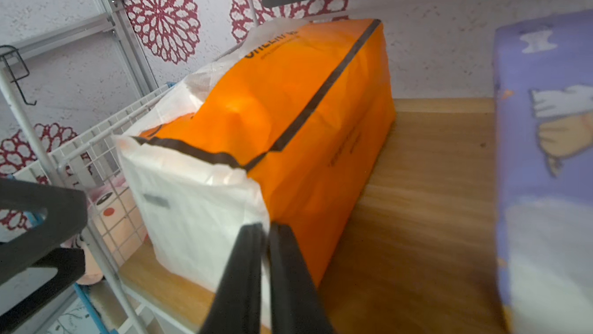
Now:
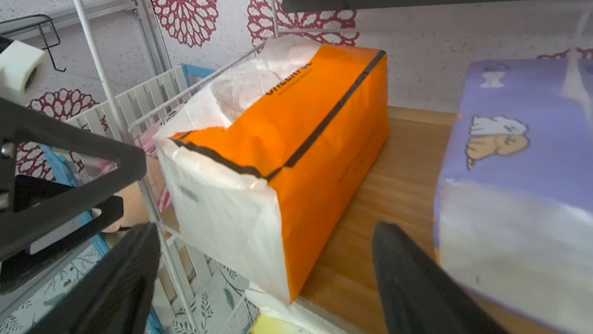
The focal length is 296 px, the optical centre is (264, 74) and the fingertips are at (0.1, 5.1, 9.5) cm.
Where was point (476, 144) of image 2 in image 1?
[553, 131]
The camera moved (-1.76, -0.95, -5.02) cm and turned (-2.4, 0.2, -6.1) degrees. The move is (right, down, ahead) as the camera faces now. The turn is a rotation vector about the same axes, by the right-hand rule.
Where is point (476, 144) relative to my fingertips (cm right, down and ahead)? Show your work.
In image 1: (553, 131)
Lens distortion: small
Without the rotation = (553, 131) rotated by (2.4, -0.2, 6.1) degrees = (541, 148)
Disparity in x = 541 - 476 = 65 px
Pixels from centre = 541 - 264 = 277 px
Depth = (focal length × move right - pixels from centre × move ahead) / disparity = (296 × (-1.76) - 277 × (-5.02)) / 65 = (-520.96 - (-1390.54)) / 65 = 869.58 / 65 = 13.4 cm
Right of the camera ≈ 9.6 cm
Down from the camera ≈ 3.0 cm
From the fingertips = (right, down, depth) - fingertips = (9.6, 3.0, 13.4) - (0.1, 5.1, 9.5) = (9.5, -2.1, 3.9) cm
Is that point where the fingertips would close? no
